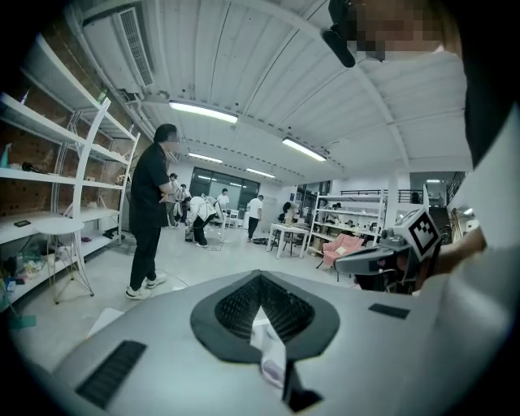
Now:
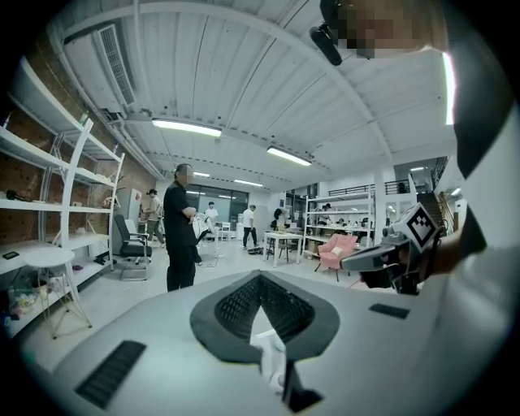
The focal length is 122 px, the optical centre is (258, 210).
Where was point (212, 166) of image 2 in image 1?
[226, 152]
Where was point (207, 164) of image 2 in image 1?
[221, 150]
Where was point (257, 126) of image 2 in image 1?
[274, 116]
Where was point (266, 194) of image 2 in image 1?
[277, 186]
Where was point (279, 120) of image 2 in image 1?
[298, 112]
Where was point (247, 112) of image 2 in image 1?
[265, 101]
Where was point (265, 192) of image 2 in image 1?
[276, 184]
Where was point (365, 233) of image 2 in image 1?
[372, 237]
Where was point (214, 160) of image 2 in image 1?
[229, 147]
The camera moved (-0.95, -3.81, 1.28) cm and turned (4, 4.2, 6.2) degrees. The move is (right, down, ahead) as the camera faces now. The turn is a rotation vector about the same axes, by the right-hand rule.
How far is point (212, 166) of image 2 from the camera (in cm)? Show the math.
Same point in image 1: (226, 152)
Lens distortion: small
Without the rotation = (226, 152) rotated by (-4, -4.2, -6.2) degrees = (212, 165)
Parallax in y = 165 − 166 = -1 px, too small to triangulate
Depth by eye ≈ 412.0 cm
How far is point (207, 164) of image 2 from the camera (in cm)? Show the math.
Same point in image 1: (221, 150)
Lens distortion: small
Without the rotation = (221, 150) rotated by (-4, -4.2, -6.2) degrees = (206, 164)
Parallax in x = 206 − 207 = -1 px, too small to triangulate
Depth by eye ≈ 397.4 cm
